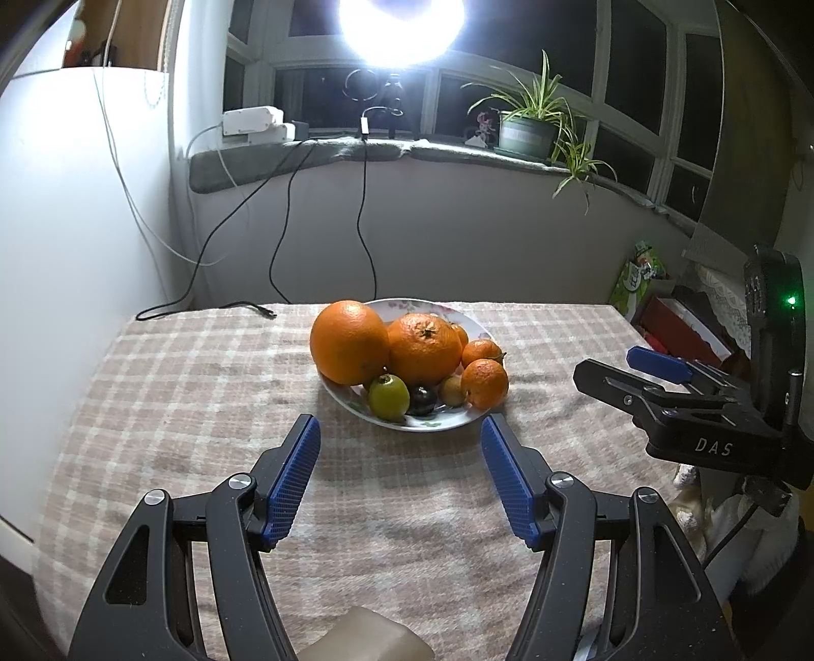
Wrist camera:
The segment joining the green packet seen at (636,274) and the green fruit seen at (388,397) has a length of 92.1 centimetres.
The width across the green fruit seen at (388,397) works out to 3.3 centimetres.
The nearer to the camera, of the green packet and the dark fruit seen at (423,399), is the dark fruit.
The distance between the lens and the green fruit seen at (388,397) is 23.0 centimetres.
